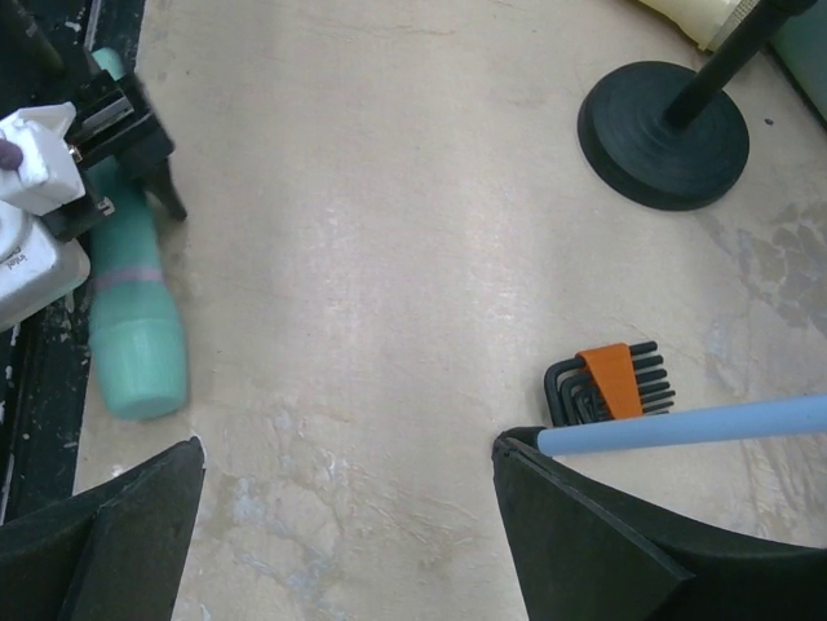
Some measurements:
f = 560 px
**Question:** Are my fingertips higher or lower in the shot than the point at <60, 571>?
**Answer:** In the shot, the fingertips appear higher than the point at <60, 571>.

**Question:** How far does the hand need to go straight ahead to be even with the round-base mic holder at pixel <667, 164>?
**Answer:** About 0.23m along the axis.

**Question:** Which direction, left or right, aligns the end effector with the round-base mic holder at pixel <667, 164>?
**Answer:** Right!

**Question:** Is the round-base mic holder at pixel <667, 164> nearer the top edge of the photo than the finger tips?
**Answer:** Yes.

